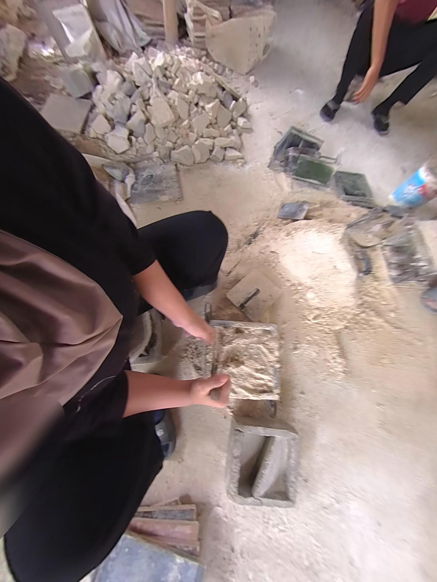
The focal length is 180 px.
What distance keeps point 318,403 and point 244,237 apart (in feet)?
2.452

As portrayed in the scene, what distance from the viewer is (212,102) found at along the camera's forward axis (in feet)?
3.309

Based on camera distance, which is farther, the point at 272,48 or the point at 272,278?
the point at 272,48

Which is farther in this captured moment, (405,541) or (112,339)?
(405,541)

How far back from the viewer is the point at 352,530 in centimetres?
56.8

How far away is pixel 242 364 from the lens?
593 mm

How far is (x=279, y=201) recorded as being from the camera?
97.1cm

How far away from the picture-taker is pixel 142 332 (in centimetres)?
57.6

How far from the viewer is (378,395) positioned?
28.16 inches

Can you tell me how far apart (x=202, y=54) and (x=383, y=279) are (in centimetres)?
177.3

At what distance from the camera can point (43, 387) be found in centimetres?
18.6

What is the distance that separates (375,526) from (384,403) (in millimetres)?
361

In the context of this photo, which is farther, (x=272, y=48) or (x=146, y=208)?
(x=272, y=48)

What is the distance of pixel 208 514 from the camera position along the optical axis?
1.875 ft

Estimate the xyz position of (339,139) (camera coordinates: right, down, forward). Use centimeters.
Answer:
(78.9, -99.2, 120.5)

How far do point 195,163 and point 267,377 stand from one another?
1086mm

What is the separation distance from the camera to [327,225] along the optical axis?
72.6cm

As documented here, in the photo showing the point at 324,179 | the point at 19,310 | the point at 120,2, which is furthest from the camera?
the point at 120,2

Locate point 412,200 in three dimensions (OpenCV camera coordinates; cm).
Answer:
(105.3, -48.9, 99.8)

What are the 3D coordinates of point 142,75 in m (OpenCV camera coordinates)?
(-0.390, -1.103, 0.942)

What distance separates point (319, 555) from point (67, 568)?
721 millimetres

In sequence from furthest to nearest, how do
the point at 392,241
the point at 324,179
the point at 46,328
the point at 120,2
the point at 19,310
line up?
1. the point at 120,2
2. the point at 324,179
3. the point at 392,241
4. the point at 46,328
5. the point at 19,310

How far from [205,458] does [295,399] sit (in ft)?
1.229
